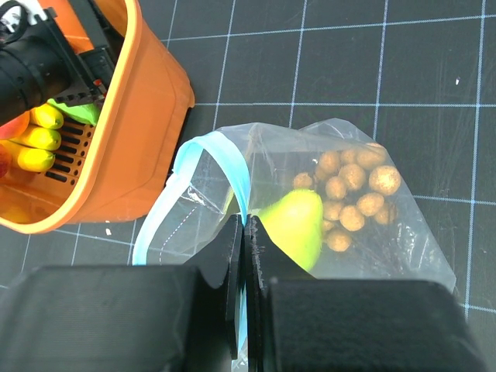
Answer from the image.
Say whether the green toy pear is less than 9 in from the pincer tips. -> yes
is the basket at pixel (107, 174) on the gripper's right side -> no
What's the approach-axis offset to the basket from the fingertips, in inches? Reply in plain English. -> The along-axis distance from the fingertips to the basket works out to 4.8 in.
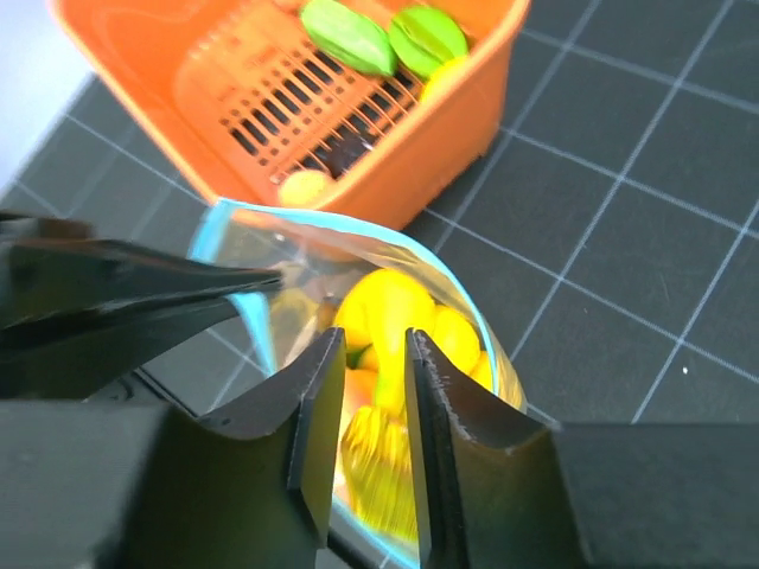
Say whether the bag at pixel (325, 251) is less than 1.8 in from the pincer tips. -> no
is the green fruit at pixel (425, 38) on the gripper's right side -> yes
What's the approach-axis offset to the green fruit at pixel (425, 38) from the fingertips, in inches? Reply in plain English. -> The along-axis distance from the fingertips to the green fruit at pixel (425, 38) works out to 14.0 in.
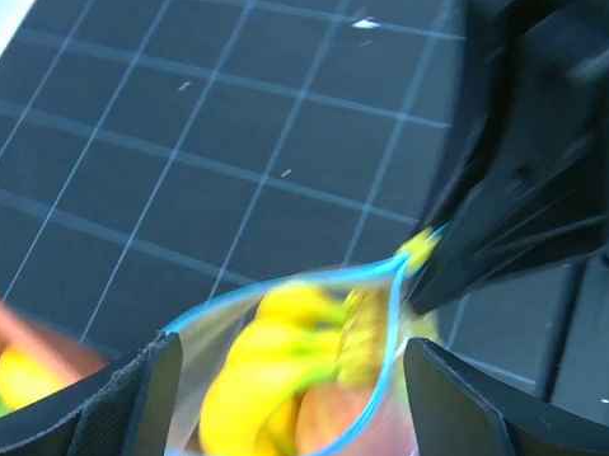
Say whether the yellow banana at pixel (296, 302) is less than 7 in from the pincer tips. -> yes
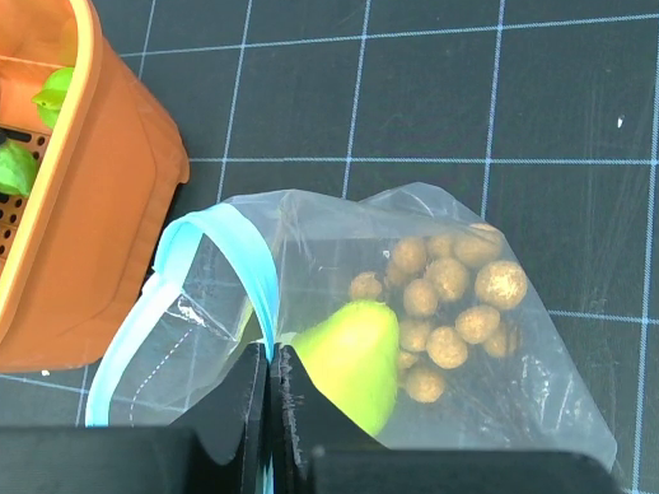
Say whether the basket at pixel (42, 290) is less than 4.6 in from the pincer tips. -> no
